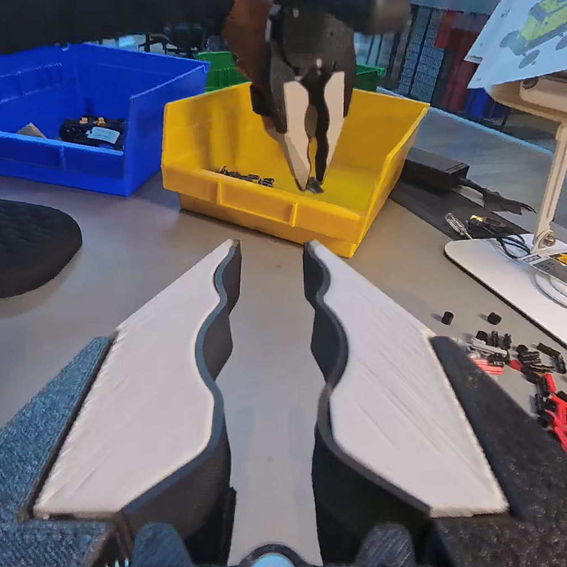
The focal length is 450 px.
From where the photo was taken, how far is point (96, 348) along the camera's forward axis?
0.090m

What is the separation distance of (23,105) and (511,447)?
65.9 centimetres

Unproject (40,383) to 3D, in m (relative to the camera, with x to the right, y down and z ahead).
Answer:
(-0.139, 0.057, 0.253)

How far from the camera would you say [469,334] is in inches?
13.66

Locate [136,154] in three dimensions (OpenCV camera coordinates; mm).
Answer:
(-151, -131, 458)

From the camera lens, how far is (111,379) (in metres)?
0.083

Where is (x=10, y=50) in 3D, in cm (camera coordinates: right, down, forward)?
(-20.5, -17.4, 33.6)

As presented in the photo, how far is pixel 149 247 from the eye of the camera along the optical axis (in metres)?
0.397

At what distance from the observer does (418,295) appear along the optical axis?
1.269ft

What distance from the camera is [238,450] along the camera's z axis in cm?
23.3

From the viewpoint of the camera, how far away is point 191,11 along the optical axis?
1.245 feet

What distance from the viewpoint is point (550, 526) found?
61 mm

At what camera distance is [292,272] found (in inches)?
15.36
